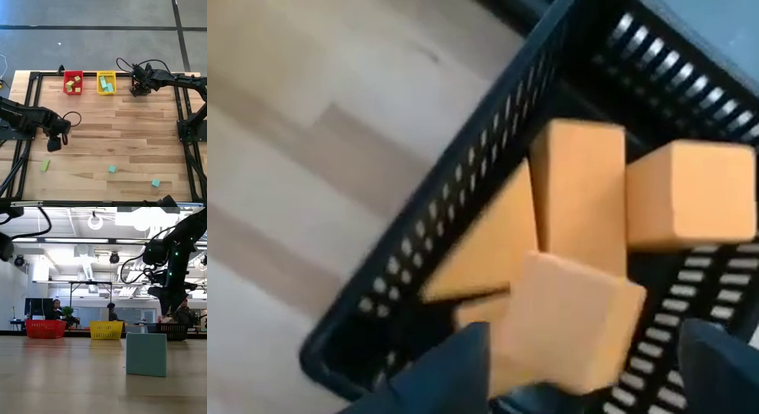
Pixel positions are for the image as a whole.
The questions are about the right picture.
sideways offset of the orange block at pixel (564, 324) from fingertips - Left by 0.2 in.
TCP approach offset of the orange block at pixel (564, 324) - 0.9 in.
